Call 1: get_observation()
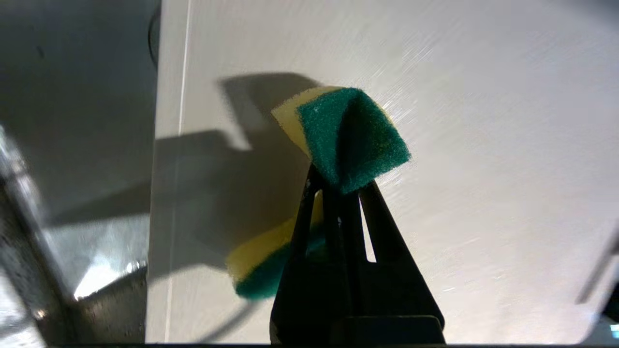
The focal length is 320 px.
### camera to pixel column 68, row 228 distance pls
35.7 cm

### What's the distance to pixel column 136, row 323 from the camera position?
34.4 cm

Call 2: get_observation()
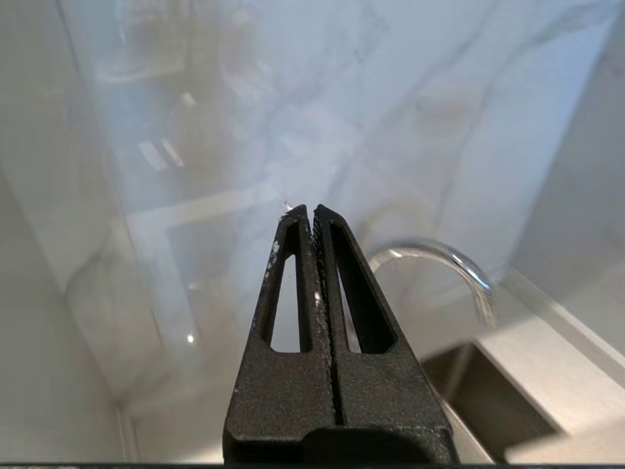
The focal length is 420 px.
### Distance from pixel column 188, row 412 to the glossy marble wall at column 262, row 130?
50.1 cm

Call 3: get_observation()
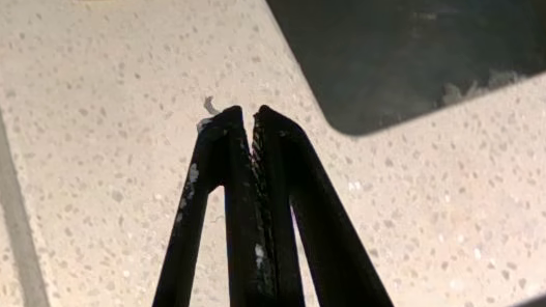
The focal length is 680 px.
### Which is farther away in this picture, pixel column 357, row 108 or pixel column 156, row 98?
pixel column 357, row 108

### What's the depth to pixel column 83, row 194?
30.6 cm

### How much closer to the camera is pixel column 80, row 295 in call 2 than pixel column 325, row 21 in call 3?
8.6 cm

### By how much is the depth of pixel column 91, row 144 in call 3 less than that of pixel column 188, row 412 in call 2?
40.8 cm

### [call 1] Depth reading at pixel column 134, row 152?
40.4 cm

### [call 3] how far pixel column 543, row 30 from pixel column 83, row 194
47.2 cm

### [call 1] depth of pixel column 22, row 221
32.4 cm

